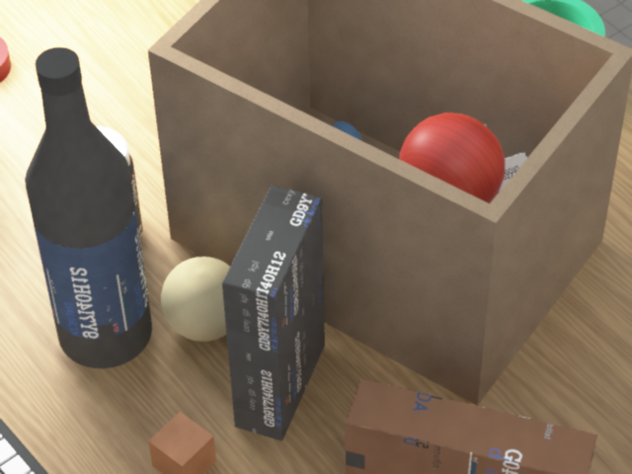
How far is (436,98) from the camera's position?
1.446 metres

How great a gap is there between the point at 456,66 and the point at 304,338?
259mm

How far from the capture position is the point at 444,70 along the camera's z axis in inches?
55.76

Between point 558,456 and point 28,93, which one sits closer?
point 558,456

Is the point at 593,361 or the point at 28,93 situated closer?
the point at 593,361

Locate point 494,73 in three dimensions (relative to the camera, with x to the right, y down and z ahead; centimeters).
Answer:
(14.1, -12.9, 138.3)

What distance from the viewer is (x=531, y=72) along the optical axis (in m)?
1.356

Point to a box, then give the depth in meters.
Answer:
(276, 311), 1.213 meters

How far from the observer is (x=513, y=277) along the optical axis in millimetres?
1283

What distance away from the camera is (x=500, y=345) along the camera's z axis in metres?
1.335

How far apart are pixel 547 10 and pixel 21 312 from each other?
547 millimetres

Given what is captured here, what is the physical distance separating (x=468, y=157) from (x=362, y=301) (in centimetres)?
15.0

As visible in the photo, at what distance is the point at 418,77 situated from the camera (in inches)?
56.78

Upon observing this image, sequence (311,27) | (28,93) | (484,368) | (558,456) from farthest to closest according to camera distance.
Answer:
1. (28,93)
2. (311,27)
3. (484,368)
4. (558,456)

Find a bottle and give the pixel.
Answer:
[86, 225]

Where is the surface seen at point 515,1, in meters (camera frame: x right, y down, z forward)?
(0.151, -0.178, 1.327)

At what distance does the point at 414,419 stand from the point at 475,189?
0.578ft

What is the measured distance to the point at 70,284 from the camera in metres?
1.305

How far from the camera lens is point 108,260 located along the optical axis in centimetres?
128.8
